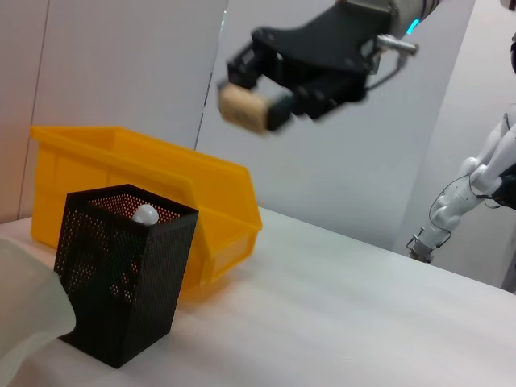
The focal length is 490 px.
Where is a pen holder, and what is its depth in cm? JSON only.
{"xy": [121, 266], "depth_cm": 33.9}
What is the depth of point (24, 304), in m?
0.338
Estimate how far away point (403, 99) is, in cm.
82.3
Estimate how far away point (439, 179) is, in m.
2.372
